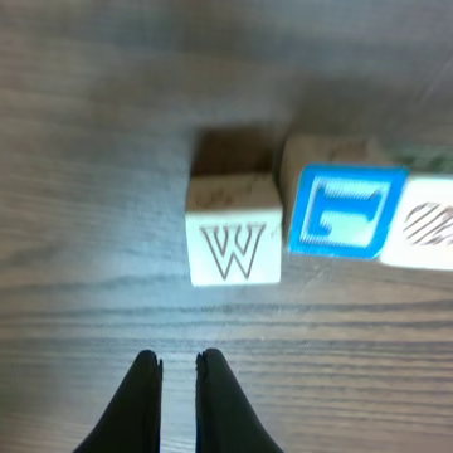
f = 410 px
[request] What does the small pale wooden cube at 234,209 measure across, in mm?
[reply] 29
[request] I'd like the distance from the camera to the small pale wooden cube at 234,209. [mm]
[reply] 127
